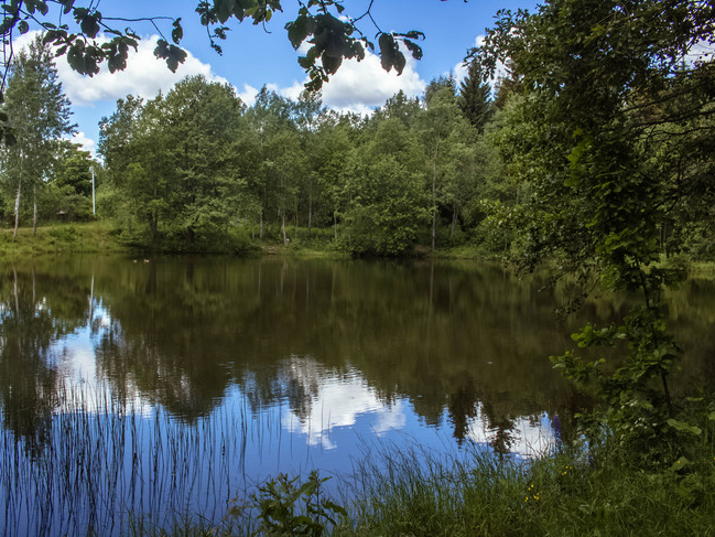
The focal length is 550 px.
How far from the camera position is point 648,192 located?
191 inches

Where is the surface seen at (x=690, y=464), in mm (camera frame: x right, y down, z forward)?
(2669, 1574, 4478)

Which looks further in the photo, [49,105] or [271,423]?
[49,105]

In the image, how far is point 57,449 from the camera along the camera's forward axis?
21.9ft

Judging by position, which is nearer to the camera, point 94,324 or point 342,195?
point 94,324

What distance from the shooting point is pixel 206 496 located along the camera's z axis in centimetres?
577

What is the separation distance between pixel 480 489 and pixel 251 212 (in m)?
44.7

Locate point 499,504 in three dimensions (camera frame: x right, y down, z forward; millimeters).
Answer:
(1150, 1910, 4481)

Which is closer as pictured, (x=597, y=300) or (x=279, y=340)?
(x=279, y=340)

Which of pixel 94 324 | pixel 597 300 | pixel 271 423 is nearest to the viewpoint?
pixel 271 423

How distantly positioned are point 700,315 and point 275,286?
17639 millimetres

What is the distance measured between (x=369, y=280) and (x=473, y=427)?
73.7ft

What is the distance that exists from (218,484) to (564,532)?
149 inches

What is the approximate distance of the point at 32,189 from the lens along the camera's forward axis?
39552mm

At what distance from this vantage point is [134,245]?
4682cm

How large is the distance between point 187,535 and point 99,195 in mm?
55900

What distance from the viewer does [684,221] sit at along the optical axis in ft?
24.1

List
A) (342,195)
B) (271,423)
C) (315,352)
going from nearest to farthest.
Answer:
(271,423), (315,352), (342,195)

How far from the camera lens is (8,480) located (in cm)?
568

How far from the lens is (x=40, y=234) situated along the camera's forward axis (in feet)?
138

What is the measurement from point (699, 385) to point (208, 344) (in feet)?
35.0

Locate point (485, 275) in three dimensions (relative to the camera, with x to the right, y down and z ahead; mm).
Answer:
(8261, 428, 35796)

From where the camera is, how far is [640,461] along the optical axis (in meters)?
4.95
